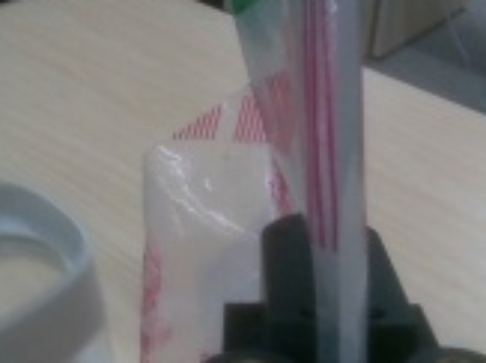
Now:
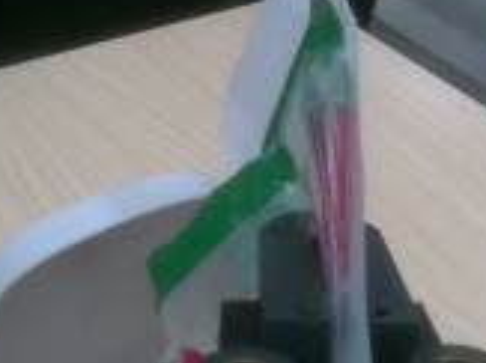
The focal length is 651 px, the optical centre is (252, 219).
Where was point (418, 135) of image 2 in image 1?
[214, 60]
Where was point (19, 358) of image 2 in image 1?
out of view
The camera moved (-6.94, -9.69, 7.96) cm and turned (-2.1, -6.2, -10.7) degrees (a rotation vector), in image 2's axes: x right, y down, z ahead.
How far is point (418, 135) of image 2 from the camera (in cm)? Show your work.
Same point in image 1: (214, 60)
Lens distortion: small
Without the rotation = (214, 60) rotated by (2.1, 6.2, 10.7) degrees = (317, 36)
Shift in x = 317 − 418 = -101 px
Pixels from centre = 317 − 252 = 65 px
Depth = (focal length × move right − pixels from centre × move ahead) ÷ shift = (651 × (-6.94) − 65 × 7.96) ÷ (-101) = (-4517.94 − 517.4) ÷ (-101) = -5035.34 ÷ (-101) = 49.9 cm
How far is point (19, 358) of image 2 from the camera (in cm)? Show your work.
Same point in image 1: out of view, so can't triangulate
Depth ≈ 14.1 cm
